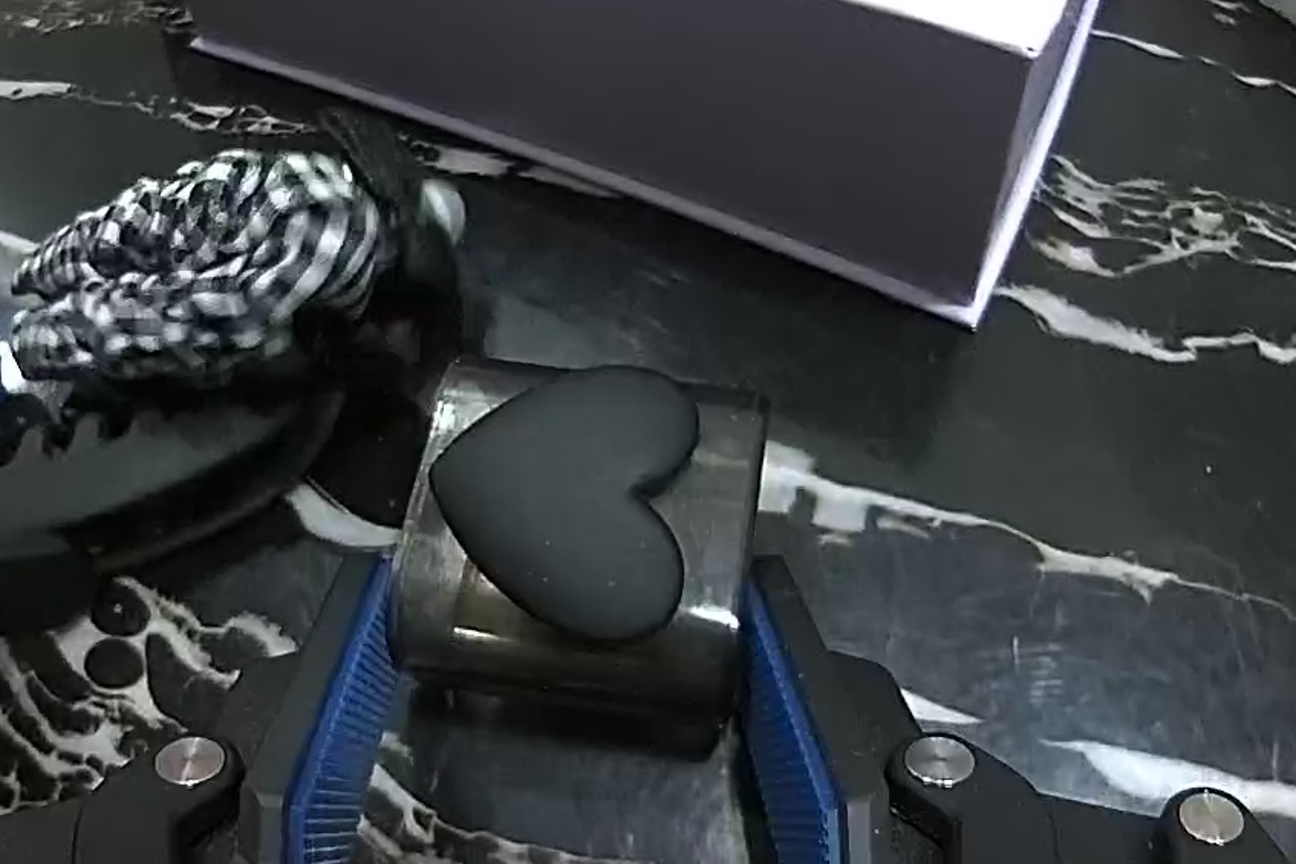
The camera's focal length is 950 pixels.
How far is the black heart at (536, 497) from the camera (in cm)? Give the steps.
Physical span ≈ 2.6 cm
Opposite edges: (432, 487), (653, 509)
Span in pixels = √((653 − 432)² + (509 − 487)²) = 222 px
Distance from the camera = focal length × physical span ÷ span in pixels = 950 × 2.6 ÷ 222 = 11.1 cm
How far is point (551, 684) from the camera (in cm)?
10.6
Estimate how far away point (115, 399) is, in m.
0.15
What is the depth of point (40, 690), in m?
0.14
